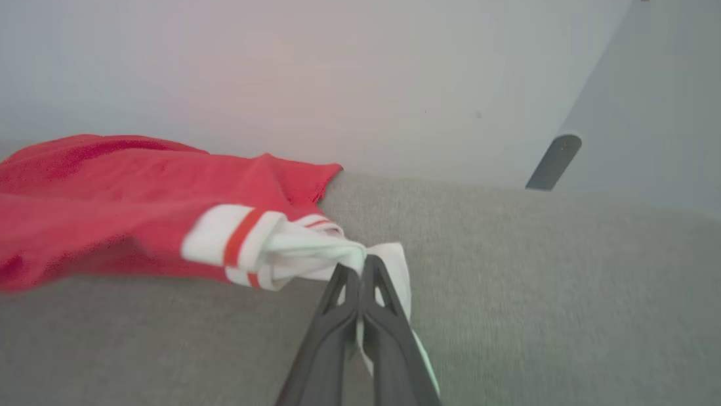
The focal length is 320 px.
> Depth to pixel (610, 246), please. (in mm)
250 mm
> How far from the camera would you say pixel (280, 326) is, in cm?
19.4 cm
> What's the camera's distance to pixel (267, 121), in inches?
17.9 in
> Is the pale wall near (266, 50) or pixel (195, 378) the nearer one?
pixel (195, 378)
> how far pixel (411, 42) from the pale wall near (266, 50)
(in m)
0.166 m
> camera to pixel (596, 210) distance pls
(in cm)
27.3 cm
